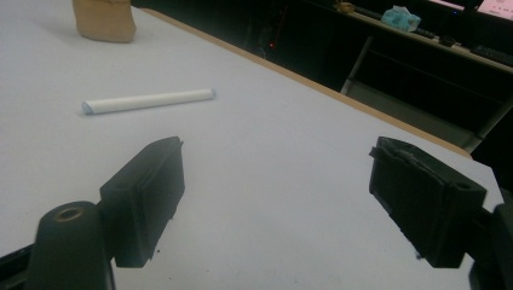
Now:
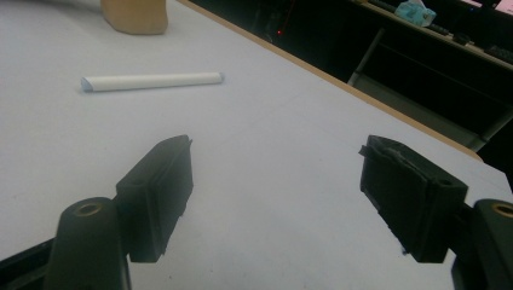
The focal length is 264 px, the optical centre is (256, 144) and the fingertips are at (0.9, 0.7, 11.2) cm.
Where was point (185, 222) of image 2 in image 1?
[178, 229]
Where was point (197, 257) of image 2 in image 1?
[190, 262]
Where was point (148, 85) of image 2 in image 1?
[144, 104]
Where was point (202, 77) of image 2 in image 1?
[195, 94]
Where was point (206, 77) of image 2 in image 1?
[198, 94]
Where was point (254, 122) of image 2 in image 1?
[246, 133]
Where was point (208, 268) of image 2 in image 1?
[201, 274]
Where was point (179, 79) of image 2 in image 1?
[173, 97]
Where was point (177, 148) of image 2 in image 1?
[167, 149]
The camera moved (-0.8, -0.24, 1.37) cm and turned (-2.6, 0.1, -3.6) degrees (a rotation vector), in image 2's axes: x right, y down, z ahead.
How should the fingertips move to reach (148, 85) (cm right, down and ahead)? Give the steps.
Same point in image 1: (144, 104)
Lens distortion: small
With the camera's turn undone = (144, 104) rotated by (2.6, -0.1, 3.6) degrees = (146, 85)
Shift in x = 146 − 148 = -2 px, too small to triangulate
Depth ≈ 25.9 cm
Right of the camera = (x − centre x) × depth ÷ focal length = (148 − 256) × 25.9 ÷ 264 = -10.6 cm
Down from the camera = (y − centre y) × depth ÷ focal length = (85 − 144) × 25.9 ÷ 264 = -5.8 cm
Offset = (right, down, depth) − fingertips = (-10.6, -5.8, 25.9) − (0.9, 0.7, 11.2) = (-11.5, -6.5, 14.7) cm
Is that point where the fingertips would close? no
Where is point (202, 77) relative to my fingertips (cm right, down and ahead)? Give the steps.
Same point in image 1: (195, 94)
Lens distortion: small
With the camera's turn undone = (195, 94) rotated by (2.6, -0.1, 3.6) degrees = (198, 78)
Shift in x = 198 − 202 = -4 px, too small to triangulate
Depth ≈ 29.6 cm
Right of the camera = (x − centre x) × depth ÷ focal length = (202 − 256) × 29.6 ÷ 264 = -6.1 cm
Down from the camera = (y − centre y) × depth ÷ focal length = (77 − 144) × 29.6 ÷ 264 = -7.5 cm
Offset = (right, down, depth) − fingertips = (-6.1, -7.5, 29.6) − (0.9, 0.7, 11.2) = (-7.0, -8.2, 18.4) cm
Is that point where the fingertips would close? no
